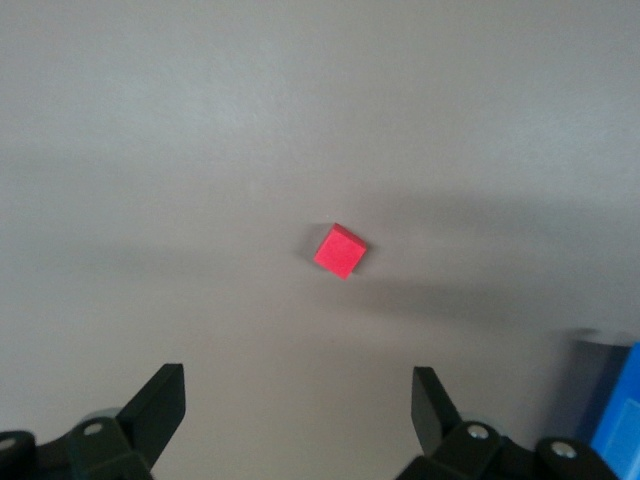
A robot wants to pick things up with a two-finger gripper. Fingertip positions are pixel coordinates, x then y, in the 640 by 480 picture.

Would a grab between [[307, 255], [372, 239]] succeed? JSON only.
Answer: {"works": true}

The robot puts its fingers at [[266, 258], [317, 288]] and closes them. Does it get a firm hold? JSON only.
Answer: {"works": false, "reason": "misses"}

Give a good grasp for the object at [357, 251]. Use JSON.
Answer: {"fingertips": [[314, 232], [365, 265]]}

